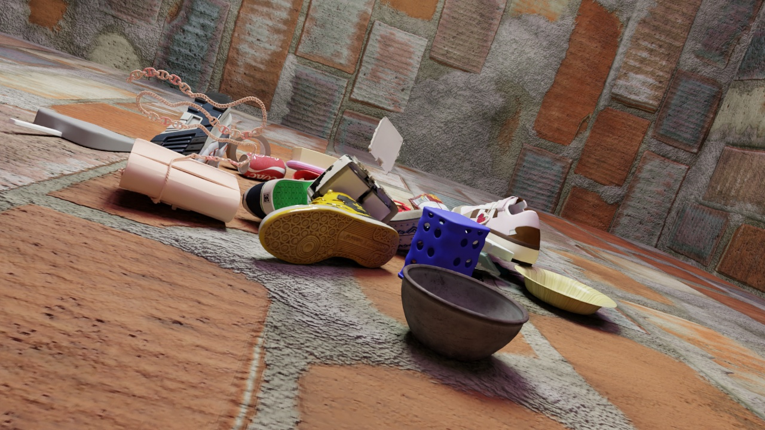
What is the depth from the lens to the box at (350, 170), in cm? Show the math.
Edge pixels: (310, 200), (393, 125)
Physical span across the view ~ 18.5 cm
Apparent span = sqrt((393 - 310)**2 + (200 - 125)**2) = 112 px
Focal length ~ 550 px
Depth = focal length * physical span / apparent span = 550 * 18.5 / 112 = 90.8 cm
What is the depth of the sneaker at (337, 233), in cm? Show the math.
Edge pixels: (258, 230), (399, 238)
Physical span across the view ~ 20.2 cm
Apparent span = sqrt((399 - 258)**2 + (238 - 230)**2) = 141 px
Depth = focal length * physical span / apparent span = 550 * 20.2 / 141 = 78.8 cm
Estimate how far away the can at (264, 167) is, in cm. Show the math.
Edge pixels: (237, 167), (284, 175)
Physical span across the view ~ 10.5 cm
Apparent span = sqrt((284 - 237)**2 + (175 - 167)**2) = 48 px
Depth = focal length * physical span / apparent span = 550 * 10.5 / 48 = 120.3 cm
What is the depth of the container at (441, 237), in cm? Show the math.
Edge pixels: (414, 235), (478, 257)
Physical span across the view ~ 10.2 cm
Apparent span = sqrt((478 - 414)**2 + (257 - 235)**2) = 68 px
Depth = focal length * physical span / apparent span = 550 * 10.2 / 68 = 82.5 cm
